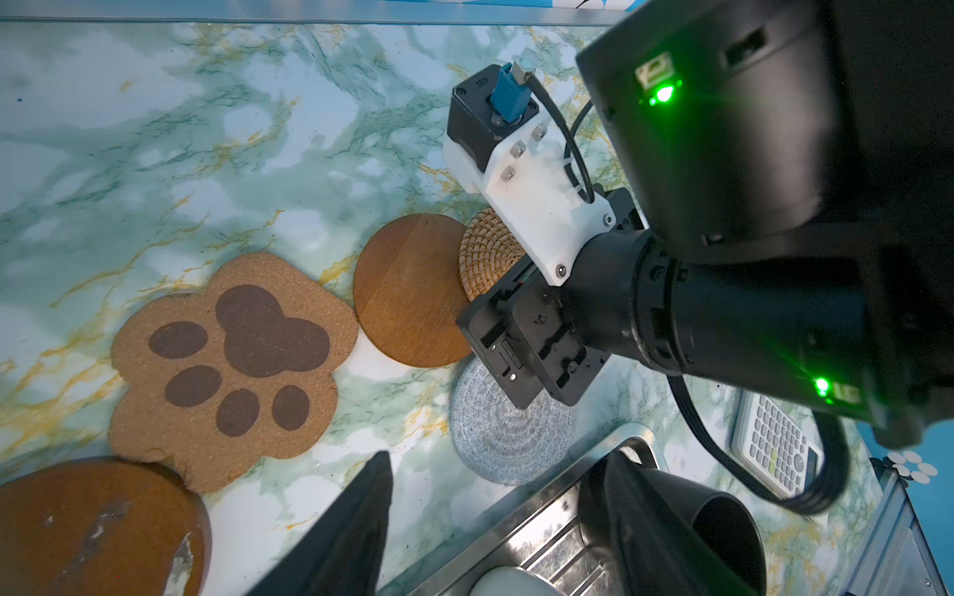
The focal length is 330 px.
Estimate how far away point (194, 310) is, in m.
0.196
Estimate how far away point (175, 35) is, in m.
0.221
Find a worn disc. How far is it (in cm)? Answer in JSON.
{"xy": [93, 532], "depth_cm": 16.4}
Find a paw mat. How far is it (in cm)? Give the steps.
Location: (227, 361)
Endpoints: (187, 294), (273, 458)
Size in pixels = sqrt((273 - 187)^2 + (458 - 294)^2) = 185 px
True size ≈ 10.4 cm
Depth = focal length * true size / size in pixels = 330 * 10.4 / 185 = 18.6 cm
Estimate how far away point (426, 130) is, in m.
0.285
